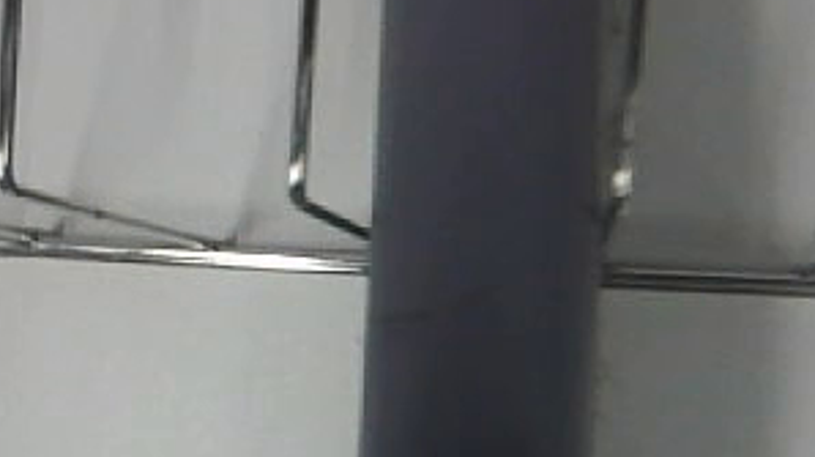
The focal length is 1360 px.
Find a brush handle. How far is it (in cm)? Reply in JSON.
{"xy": [482, 422], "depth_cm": 16.6}
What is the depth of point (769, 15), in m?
0.255
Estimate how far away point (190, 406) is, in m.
0.278
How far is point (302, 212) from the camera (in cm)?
27.2
